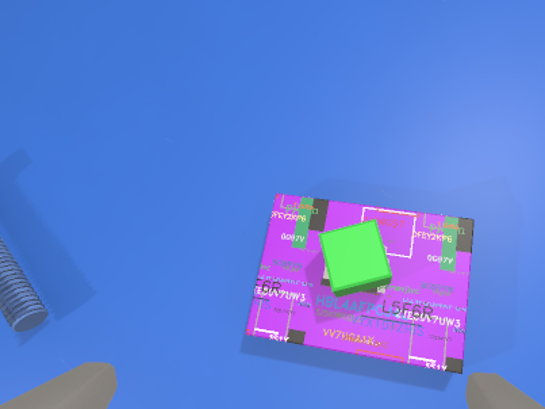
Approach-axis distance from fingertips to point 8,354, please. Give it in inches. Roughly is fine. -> Around 5 inches to go.
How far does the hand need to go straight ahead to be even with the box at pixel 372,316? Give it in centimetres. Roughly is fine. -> About 11 centimetres, forward only.
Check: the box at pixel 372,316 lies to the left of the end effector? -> nope
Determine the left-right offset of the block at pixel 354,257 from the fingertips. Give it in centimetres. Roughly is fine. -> My estimate is 2 centimetres right.
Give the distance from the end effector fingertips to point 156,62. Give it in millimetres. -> Around 290 millimetres to point 156,62.
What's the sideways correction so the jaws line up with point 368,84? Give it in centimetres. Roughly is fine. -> 4 centimetres right.
